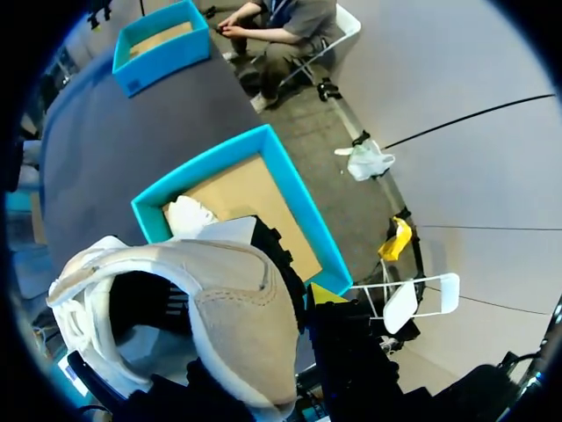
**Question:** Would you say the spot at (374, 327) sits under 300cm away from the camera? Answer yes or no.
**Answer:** yes

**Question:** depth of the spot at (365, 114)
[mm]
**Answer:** 1273mm

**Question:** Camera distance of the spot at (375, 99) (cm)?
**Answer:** 109.0cm

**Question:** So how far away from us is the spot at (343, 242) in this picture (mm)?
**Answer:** 1421mm

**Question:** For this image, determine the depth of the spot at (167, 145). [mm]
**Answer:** 375mm

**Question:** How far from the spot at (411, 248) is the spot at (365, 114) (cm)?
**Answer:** 144.8cm

